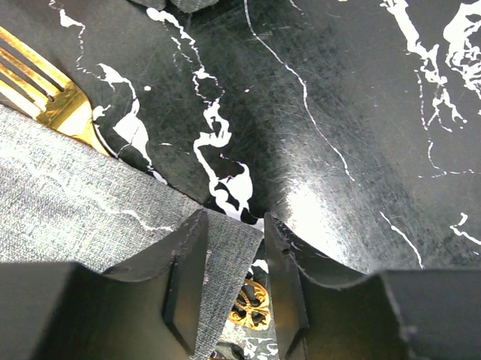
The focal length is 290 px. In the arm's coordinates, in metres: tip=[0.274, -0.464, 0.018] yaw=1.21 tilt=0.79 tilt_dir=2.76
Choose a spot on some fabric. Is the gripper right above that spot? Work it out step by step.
Fabric: pixel (76, 205)
Where the gripper would land: (237, 220)
Error right in the image ≈ -0.081 m
Error up in the image ≈ 0.007 m
Image right, in the arm's axes = (cos(yaw), sin(yaw)) = (cos(1.21), sin(1.21)) = (0.353, 0.936)
Image up, in the arm's axes = (-sin(yaw), cos(yaw)) = (-0.936, 0.353)
Move = error right × image right + error up × image up = -0.081 × (0.353, 0.936) + 0.007 × (-0.936, 0.353) = (-0.035, -0.073) m
New position = tip + move = (0.274, -0.464) + (-0.035, -0.073) = (0.239, -0.537) m
Length of the move = √((-0.035)² + (-0.073)²) = 0.081 m
Lined up (within 0.02 m)? 0.081 ≥ 0.02, so no
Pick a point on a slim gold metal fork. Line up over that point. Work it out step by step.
Slim gold metal fork: pixel (55, 103)
Where the gripper would land: (237, 220)
Error right in the image ≈ -0.093 m
Error up in the image ≈ 0.059 m
Image right, in the arm's axes = (cos(yaw), sin(yaw)) = (cos(1.21), sin(1.21)) = (0.353, 0.936)
Image up, in the arm's axes = (-sin(yaw), cos(yaw)) = (-0.936, 0.353)
Move = error right × image right + error up × image up = -0.093 × (0.353, 0.936) + 0.059 × (-0.936, 0.353) = (-0.088, -0.066) m
New position = tip + move = (0.274, -0.464) + (-0.088, -0.066) = (0.186, -0.530) m
Length of the move = √((-0.088)² + (-0.066)²) = 0.110 m
Lined up already (within 0.02 m)? 0.110 ≥ 0.02, so no
